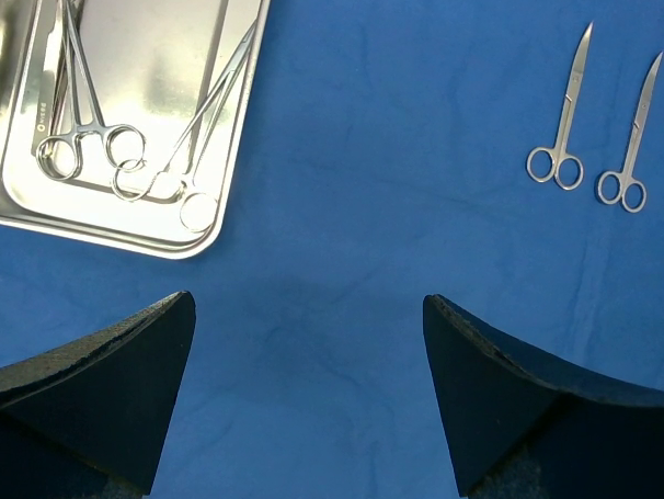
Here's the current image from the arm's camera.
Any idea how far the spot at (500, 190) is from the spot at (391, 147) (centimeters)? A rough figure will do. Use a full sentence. From the spot at (500, 190) to the spot at (391, 147) it is 10cm.
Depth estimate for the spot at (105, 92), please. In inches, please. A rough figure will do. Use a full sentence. The spot at (105, 92) has a depth from the camera of 11in.
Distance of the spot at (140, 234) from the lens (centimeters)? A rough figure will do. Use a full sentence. The camera is separated from the spot at (140, 234) by 30cm.
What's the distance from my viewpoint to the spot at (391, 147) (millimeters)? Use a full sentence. From the viewpoint of this photo, the spot at (391, 147) is 330mm away.
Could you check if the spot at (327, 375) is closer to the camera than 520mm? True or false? true
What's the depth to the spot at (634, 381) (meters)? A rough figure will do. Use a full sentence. The depth of the spot at (634, 381) is 0.38m.
